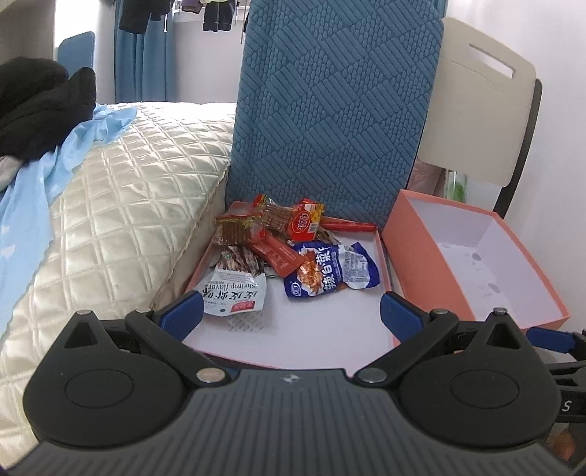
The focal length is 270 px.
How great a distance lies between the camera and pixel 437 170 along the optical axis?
102.8cm

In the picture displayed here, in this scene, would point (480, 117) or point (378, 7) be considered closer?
point (378, 7)

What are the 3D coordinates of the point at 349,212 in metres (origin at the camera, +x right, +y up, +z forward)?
(0.103, 0.040, 0.526)

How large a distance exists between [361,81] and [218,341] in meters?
0.447

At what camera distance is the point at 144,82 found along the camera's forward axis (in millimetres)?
1910

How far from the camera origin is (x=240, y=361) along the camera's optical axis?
0.303 metres

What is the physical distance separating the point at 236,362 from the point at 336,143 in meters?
0.380

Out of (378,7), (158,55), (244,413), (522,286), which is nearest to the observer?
(244,413)

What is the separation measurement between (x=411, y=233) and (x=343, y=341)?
0.675 feet

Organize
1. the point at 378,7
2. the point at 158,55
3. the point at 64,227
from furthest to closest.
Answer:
1. the point at 158,55
2. the point at 378,7
3. the point at 64,227

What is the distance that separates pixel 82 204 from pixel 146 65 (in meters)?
2.338

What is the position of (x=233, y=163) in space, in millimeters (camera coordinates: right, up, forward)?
(-115, 126, 478)

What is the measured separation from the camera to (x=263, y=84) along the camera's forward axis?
1.344 ft

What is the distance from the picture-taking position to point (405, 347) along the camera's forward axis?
0.071 meters

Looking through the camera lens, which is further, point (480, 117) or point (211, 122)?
point (211, 122)

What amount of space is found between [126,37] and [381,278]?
2846 millimetres

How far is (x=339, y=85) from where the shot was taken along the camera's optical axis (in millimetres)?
400

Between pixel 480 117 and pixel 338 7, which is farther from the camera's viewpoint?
pixel 480 117

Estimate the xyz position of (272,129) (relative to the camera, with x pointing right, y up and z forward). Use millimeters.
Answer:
(-42, 180, 449)

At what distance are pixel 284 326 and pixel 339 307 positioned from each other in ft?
0.294

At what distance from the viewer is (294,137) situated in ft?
1.500

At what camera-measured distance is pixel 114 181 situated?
0.331 metres

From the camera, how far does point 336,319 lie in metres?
0.372
